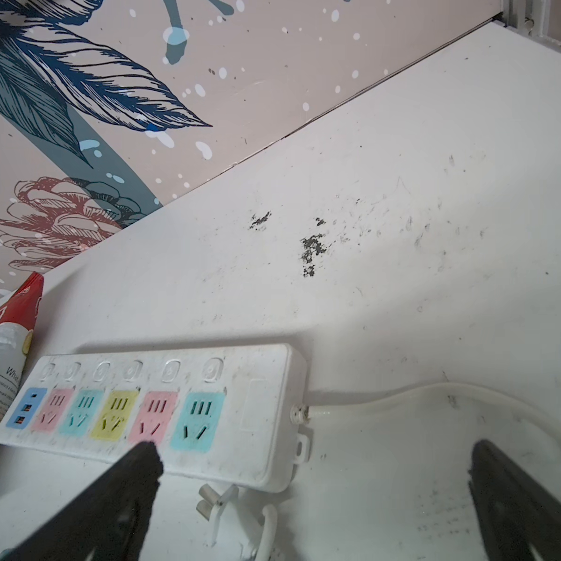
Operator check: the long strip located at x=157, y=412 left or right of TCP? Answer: Left.
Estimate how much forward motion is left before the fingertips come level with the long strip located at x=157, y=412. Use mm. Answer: Around 99 millimetres.
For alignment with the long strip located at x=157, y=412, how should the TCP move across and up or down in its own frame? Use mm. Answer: Left: 109 millimetres / down: 95 millimetres.
